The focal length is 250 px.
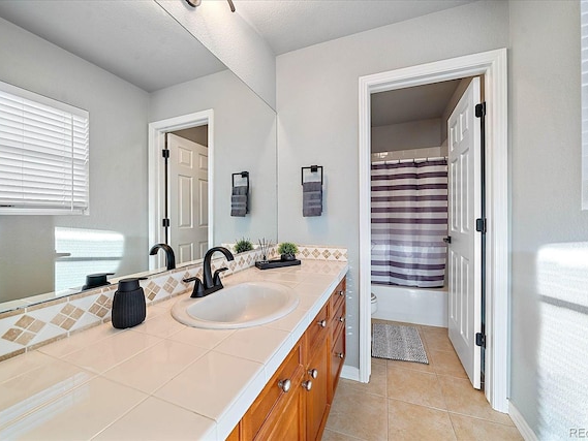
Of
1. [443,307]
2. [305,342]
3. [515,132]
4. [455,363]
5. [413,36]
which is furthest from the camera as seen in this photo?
[443,307]

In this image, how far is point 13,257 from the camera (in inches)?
26.5

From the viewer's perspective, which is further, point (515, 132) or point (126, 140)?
point (515, 132)

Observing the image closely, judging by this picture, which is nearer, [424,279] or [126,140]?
[126,140]

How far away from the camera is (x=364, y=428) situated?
1340 mm

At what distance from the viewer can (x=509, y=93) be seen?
1.36m

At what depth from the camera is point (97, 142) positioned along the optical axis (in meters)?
0.86

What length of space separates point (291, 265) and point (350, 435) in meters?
0.95

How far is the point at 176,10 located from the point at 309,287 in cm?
138

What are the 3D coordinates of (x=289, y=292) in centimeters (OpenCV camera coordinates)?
(-1, 31, 108)

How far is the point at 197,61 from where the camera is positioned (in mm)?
1281

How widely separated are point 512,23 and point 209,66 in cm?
169

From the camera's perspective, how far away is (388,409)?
4.78 feet

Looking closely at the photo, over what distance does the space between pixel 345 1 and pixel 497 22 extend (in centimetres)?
89

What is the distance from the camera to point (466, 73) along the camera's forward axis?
149 cm

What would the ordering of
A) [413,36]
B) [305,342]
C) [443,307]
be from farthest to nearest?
[443,307] > [413,36] > [305,342]

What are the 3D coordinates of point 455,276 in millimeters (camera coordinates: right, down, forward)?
(1327, 457, 2002)

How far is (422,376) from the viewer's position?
5.67ft

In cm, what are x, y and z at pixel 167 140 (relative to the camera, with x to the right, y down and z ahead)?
(-55, -35, 113)

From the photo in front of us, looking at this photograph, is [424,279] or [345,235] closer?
[345,235]

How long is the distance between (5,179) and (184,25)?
38.7 inches

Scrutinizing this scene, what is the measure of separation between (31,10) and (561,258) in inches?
77.5

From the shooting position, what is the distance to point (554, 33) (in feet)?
3.38
